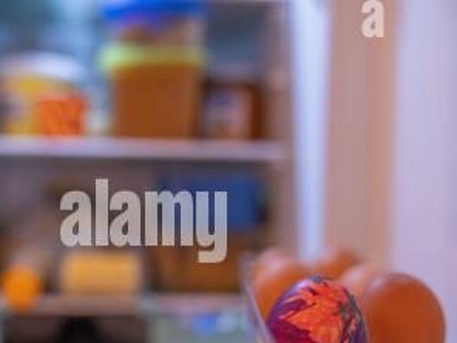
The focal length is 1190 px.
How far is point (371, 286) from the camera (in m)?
0.673
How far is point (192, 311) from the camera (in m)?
1.223
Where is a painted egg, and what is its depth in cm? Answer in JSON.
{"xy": [318, 336], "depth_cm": 63.3}
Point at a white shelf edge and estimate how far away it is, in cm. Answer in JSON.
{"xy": [68, 149], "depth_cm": 120.9}
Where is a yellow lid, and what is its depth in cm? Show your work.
Location: (147, 56)
Edges: (99, 56), (204, 56)
Size in the image = 204 - 99 = 105 px
Real size ≈ 10.6 cm
Depth = focal length · real size / size in the image = 1190 · 10.6 / 105 = 120.1 cm
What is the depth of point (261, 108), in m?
1.250
